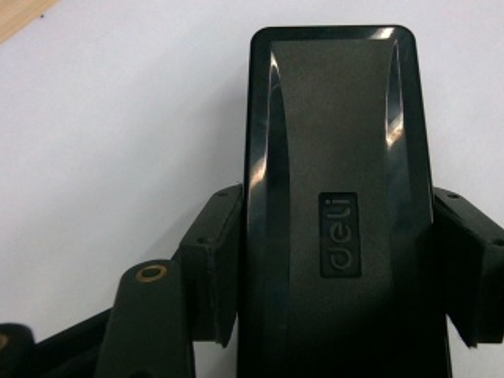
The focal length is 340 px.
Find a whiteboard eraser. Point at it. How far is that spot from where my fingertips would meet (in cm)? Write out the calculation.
Where the fingertips would meet: pixel (333, 211), depth ≈ 11.4 cm
Whiteboard eraser: pixel (340, 207), depth ≈ 8.1 cm
Ahead = object depth − fingertip depth = 8.1 − 11.4 = -3.3 cm
Right of the fingertips ≈ -0.1 cm
Down from the fingertips ≈ -0.3 cm
Distance = √(ahead² + right² + down²) = √((-3.3)² + (-0.1)² + (-0.3)²) = 3.3 cm
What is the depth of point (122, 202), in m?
0.12
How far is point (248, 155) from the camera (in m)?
0.09
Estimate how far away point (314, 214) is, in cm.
8.1
